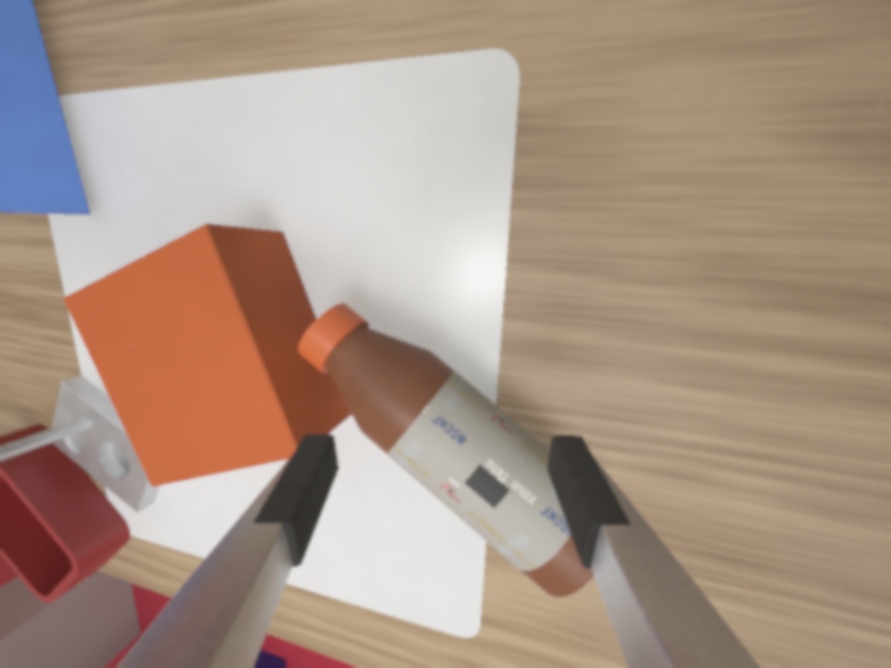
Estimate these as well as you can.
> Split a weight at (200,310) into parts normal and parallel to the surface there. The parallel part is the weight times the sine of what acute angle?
0°.
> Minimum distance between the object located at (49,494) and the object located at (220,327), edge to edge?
13.4 centimeters.
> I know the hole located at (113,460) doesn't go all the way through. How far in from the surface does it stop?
0.8 centimeters.
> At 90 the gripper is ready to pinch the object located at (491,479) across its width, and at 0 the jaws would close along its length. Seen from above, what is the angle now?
37°.
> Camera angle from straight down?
19°.
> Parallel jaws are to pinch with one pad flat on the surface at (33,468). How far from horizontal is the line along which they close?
0°.
